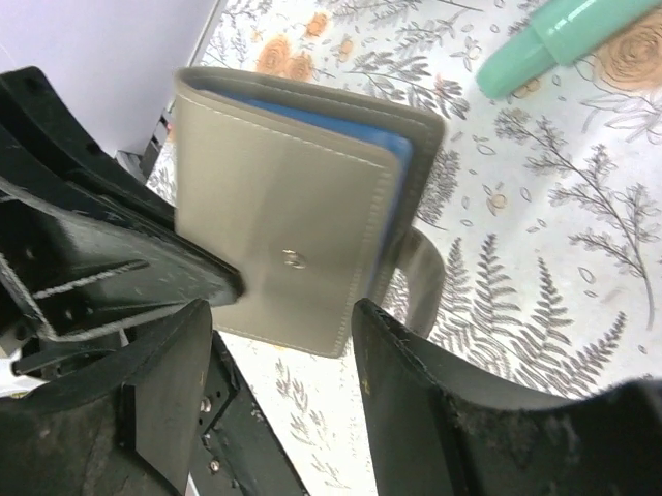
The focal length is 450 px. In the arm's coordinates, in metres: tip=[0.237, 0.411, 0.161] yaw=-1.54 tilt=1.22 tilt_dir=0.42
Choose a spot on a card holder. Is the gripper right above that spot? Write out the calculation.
Card holder: pixel (305, 157)
Going straight down, the gripper lands at: (318, 309)
Offset right in the image ≈ 0.030 m, after correcting for the viewing angle (in raw pixels, the point is left of the landing spot)
Offset up in the image ≈ 0.038 m
Image right, in the arm's axes = (cos(yaw), sin(yaw)) = (cos(-1.54), sin(-1.54)) = (0.031, -1.000)
Image up, in the arm's axes = (-sin(yaw), cos(yaw)) = (1.000, 0.031)
Move = offset right × image right + offset up × image up = 0.030 × (0.031, -1.000) + 0.038 × (1.000, 0.031) = (0.039, -0.029) m
New position = tip + move = (0.237, 0.411) + (0.039, -0.029) = (0.276, 0.382) m
Distance to move = √(0.039² + (-0.029)²) = 0.049 m
Lined up (within 0.02 m)? 0.049 ≥ 0.02, so no
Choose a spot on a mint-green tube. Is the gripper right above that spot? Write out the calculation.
Mint-green tube: pixel (573, 25)
Going straight down, the gripper lands at: (318, 309)
Offset right in the image ≈ 0.069 m
Offset up in the image ≈ 0.132 m
Image right, in the arm's axes = (cos(yaw), sin(yaw)) = (cos(-1.54), sin(-1.54)) = (0.031, -1.000)
Image up, in the arm's axes = (-sin(yaw), cos(yaw)) = (1.000, 0.031)
Move = offset right × image right + offset up × image up = 0.069 × (0.031, -1.000) + 0.132 × (1.000, 0.031) = (0.134, -0.065) m
New position = tip + move = (0.237, 0.411) + (0.134, -0.065) = (0.371, 0.346) m
Distance to move = √(0.134² + (-0.065)²) = 0.149 m
Lined up (within 0.02 m)? 0.149 ≥ 0.02, so no
